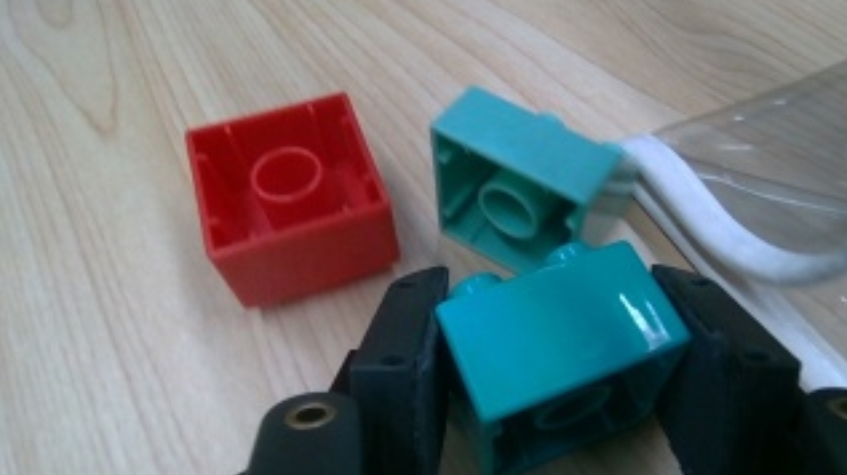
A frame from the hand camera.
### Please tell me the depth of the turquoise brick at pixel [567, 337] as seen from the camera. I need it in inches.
2.9 inches

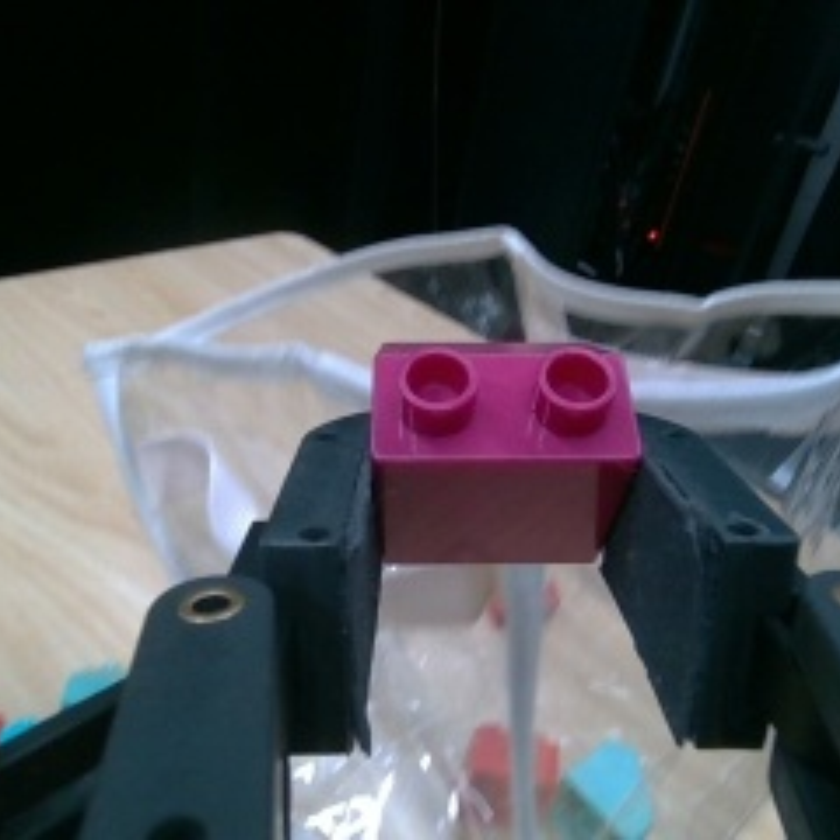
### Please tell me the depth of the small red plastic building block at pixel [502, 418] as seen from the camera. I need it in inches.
3.6 inches

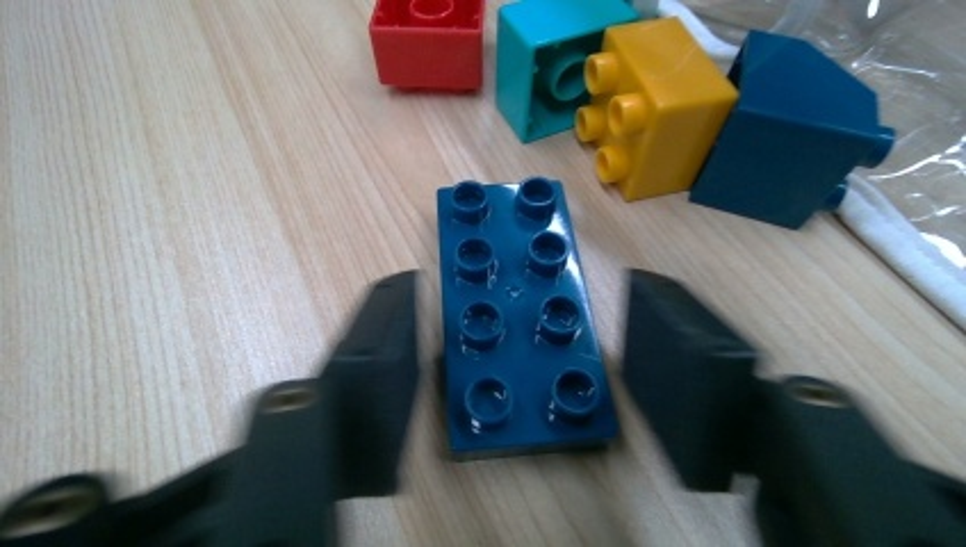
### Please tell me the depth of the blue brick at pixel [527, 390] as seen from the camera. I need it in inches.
3.4 inches

